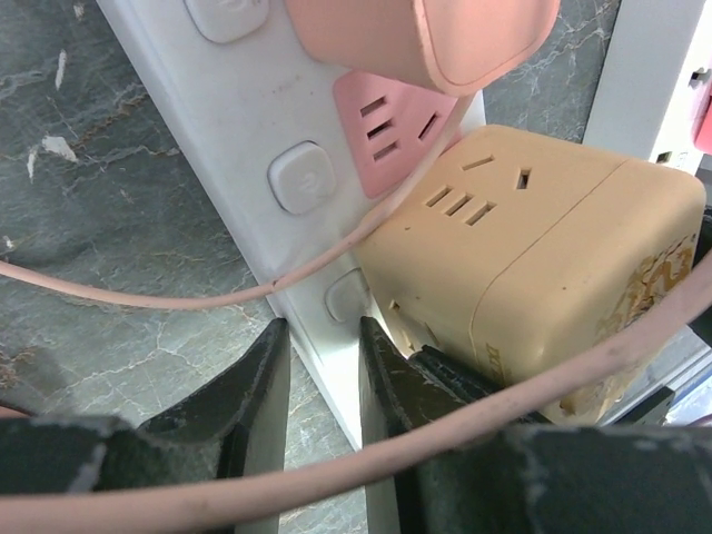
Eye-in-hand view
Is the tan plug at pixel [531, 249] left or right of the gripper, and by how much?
Right by 4.3 centimetres
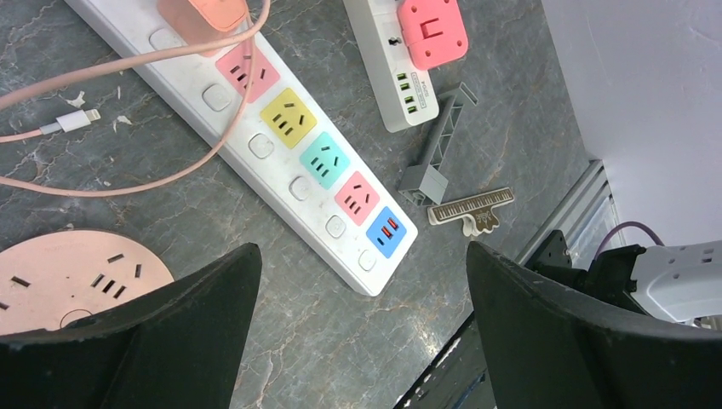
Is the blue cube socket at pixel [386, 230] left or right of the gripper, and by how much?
Right by 2.0 centimetres
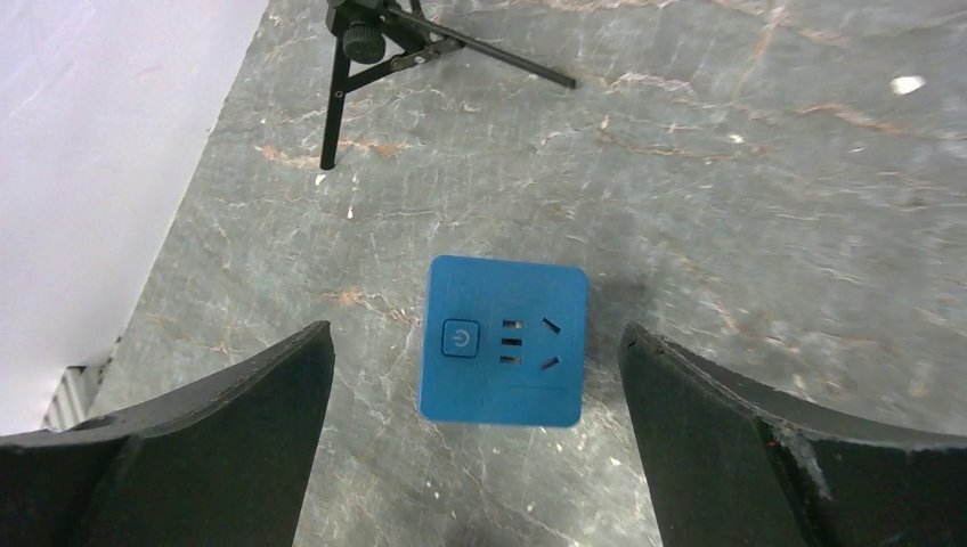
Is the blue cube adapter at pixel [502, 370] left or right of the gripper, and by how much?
Right by 0.9 centimetres
